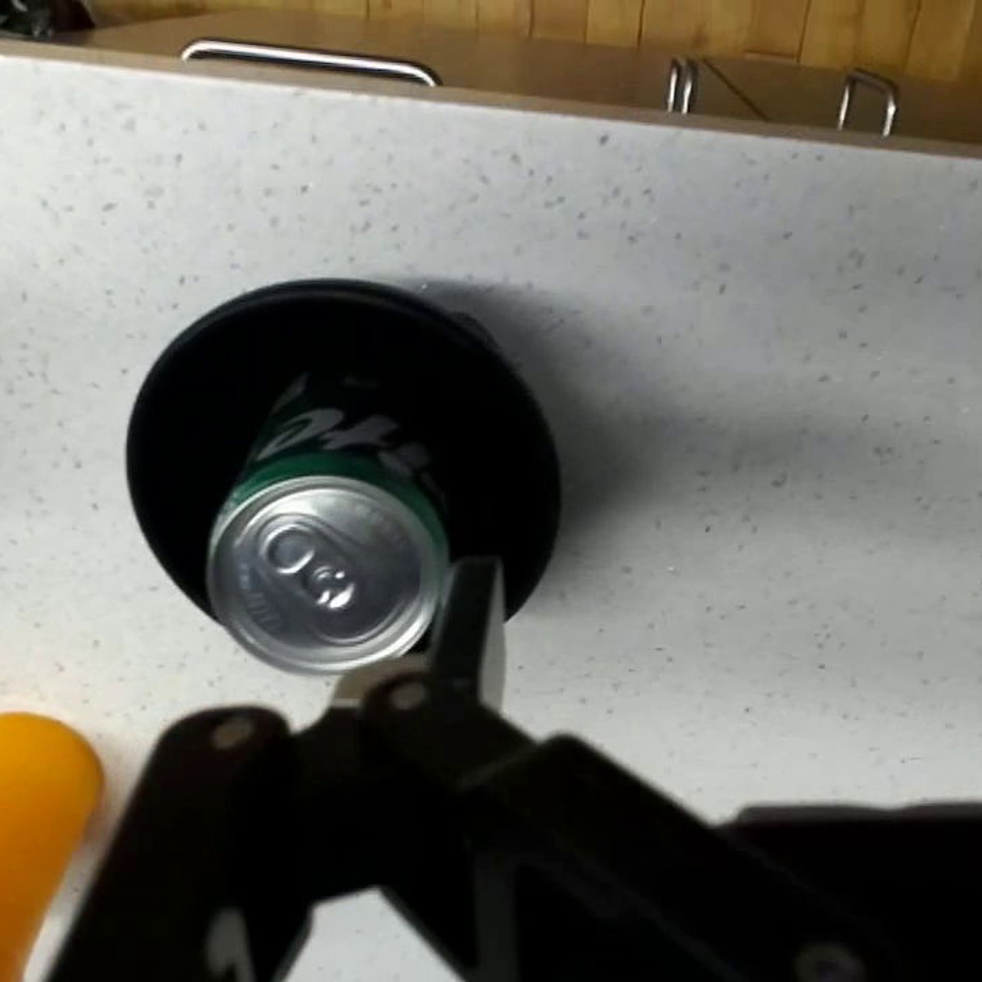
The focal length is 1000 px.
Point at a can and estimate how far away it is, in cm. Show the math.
Position in the image: (329, 529)
Edges: (276, 664), (402, 413)
Apparent span = sqrt((402 - 276)**2 + (664 - 413)**2) = 281 px
Actual span ~ 7.1 cm
Depth = focal length * actual span / apparent span = 1000 * 7.1 / 281 = 25.3 cm
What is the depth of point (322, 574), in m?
0.23
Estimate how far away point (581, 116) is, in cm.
29.2
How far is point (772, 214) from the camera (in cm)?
30.3
